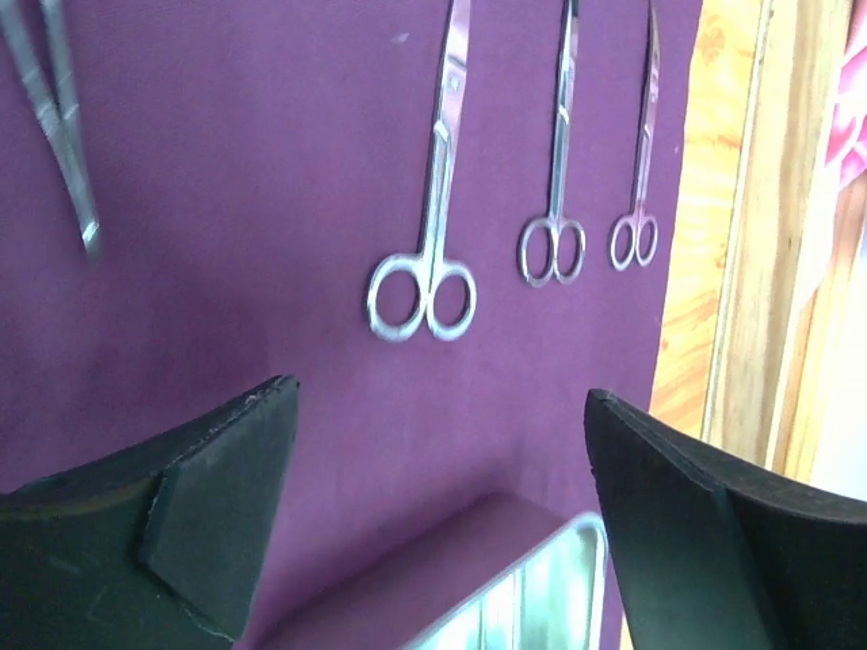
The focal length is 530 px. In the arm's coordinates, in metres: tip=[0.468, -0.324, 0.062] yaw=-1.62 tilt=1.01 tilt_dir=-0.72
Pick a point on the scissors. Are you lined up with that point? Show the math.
Scissors: pixel (428, 267)
Spot straight below the gripper: (361, 372)
Error right in the image ~ 0.027 m
Error up in the image ~ 0.034 m
Image right, in the arm's axes = (cos(yaw), sin(yaw)) = (cos(-1.62), sin(-1.62)) = (-0.049, -0.999)
Image up, in the arm's axes = (-sin(yaw), cos(yaw)) = (0.999, -0.049)
Move = error right * image right + error up * image up = 0.027 * (-0.049, -0.999) + 0.034 * (0.999, -0.049) = (0.033, -0.029) m
Target = tip + move = (0.468, -0.324) + (0.033, -0.029) = (0.501, -0.353) m
Distance to move = sqrt(0.033**2 + (-0.029)**2) = 0.044 m
Lined up (within 0.02 m)? 0.044 >= 0.02, so no
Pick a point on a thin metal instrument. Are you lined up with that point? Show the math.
Thin metal instrument: pixel (552, 224)
Spot straight below the gripper: (361, 372)
Error right in the image ~ 0.100 m
Error up in the image ~ 0.053 m
Image right, in the arm's axes = (cos(yaw), sin(yaw)) = (cos(-1.62), sin(-1.62)) = (-0.049, -0.999)
Image up, in the arm's axes = (-sin(yaw), cos(yaw)) = (0.999, -0.049)
Move = error right * image right + error up * image up = 0.100 * (-0.049, -0.999) + 0.053 * (0.999, -0.049) = (0.048, -0.102) m
Target = tip + move = (0.468, -0.324) + (0.048, -0.102) = (0.516, -0.426) m
Distance to move = sqrt(0.048**2 + (-0.102)**2) = 0.113 m
Lined up (within 0.02 m)? 0.113 >= 0.02, so no
